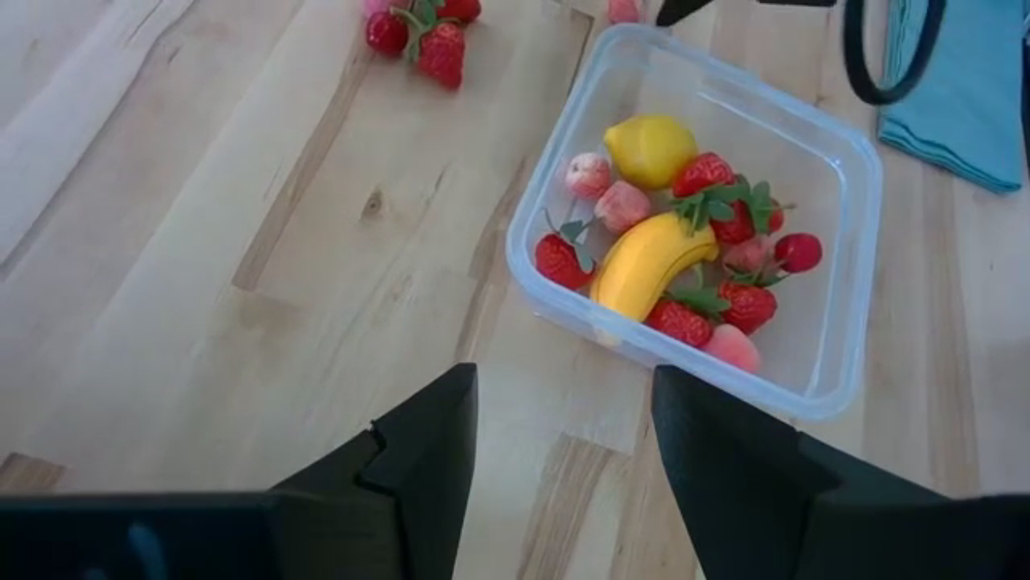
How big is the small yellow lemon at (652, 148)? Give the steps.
Physical size ≈ 4.5 cm
Opposite edges: (636, 116), (670, 185)
Size in the image = √((670 - 636)² + (185 - 116)²) = 77 px
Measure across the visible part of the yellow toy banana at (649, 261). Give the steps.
Physical size ≈ 3.5 cm
Opposite edges: (625, 234), (669, 283)
Size in the image = √((669 - 625)² + (283 - 234)²) = 66 px
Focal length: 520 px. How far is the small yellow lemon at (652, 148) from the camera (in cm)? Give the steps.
Distance from the camera = focal length · physical size / size in the image = 520 · 4.5 / 77 = 30.4 cm
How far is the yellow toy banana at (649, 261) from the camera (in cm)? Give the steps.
Distance from the camera = focal length · physical size / size in the image = 520 · 3.5 / 66 = 27.6 cm
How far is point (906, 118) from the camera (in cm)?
38.8
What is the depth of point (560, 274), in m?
0.265
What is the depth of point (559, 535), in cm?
24.7
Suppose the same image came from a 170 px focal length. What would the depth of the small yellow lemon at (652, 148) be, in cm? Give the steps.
Distance from the camera = focal length · physical size / size in the image = 170 · 4.5 / 77 = 9.9 cm
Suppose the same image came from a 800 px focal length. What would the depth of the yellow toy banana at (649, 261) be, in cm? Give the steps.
Distance from the camera = focal length · physical size / size in the image = 800 · 3.5 / 66 = 42.4 cm
